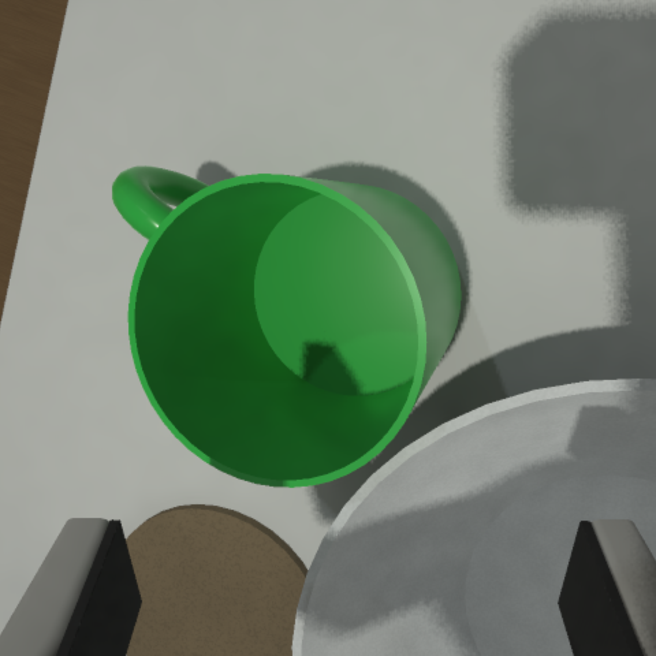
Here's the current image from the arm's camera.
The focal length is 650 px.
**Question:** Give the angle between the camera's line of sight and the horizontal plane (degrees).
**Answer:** 70

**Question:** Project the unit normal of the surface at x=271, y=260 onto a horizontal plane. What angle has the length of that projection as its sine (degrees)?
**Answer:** 0

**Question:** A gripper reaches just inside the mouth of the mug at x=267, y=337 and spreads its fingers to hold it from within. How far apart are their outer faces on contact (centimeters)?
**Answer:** 6.8

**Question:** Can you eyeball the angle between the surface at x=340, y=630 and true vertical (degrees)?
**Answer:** 36

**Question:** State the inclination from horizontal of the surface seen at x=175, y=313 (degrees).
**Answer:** 90

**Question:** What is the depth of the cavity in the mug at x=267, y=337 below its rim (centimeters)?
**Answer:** 7.1

